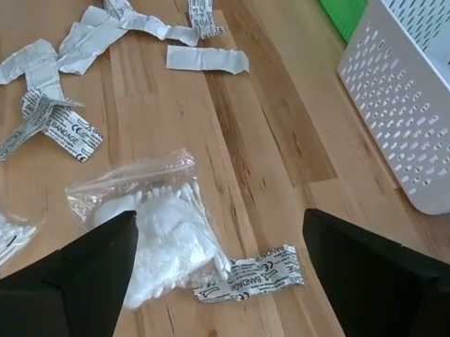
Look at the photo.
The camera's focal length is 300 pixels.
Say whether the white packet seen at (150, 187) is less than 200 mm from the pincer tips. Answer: yes
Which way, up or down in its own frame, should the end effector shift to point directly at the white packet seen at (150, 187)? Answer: down
